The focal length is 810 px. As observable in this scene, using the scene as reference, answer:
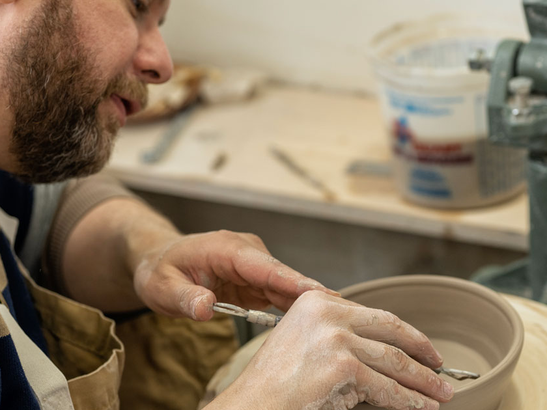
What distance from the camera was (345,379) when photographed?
2.74ft

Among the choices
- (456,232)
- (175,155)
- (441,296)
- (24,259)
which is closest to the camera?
(441,296)

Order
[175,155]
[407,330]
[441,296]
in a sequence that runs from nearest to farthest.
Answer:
[407,330]
[441,296]
[175,155]

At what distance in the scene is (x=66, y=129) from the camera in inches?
41.8

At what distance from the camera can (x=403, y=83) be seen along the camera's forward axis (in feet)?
5.23

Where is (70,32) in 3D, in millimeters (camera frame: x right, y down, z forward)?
(-251, -213, 1001)

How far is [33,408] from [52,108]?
1.22ft

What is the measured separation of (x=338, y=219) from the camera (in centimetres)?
184

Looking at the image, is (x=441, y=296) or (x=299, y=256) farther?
(x=299, y=256)

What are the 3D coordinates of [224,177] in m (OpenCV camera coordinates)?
(-0.11, -0.06, 1.90)

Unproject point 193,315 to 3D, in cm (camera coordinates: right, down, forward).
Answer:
(-10, 14, 102)

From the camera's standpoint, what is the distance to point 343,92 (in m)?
2.23

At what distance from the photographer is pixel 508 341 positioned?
1.00 meters

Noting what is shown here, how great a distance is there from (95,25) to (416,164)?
848 millimetres

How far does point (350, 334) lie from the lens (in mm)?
857

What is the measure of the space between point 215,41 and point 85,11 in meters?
1.33

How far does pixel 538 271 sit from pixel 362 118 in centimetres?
88

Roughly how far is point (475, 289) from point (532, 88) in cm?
34

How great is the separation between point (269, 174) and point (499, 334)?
951 millimetres

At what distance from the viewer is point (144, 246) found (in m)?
1.25

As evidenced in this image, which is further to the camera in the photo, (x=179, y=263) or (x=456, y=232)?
(x=456, y=232)

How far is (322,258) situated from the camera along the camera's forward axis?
2.09 meters

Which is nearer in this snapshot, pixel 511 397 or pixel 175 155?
pixel 511 397
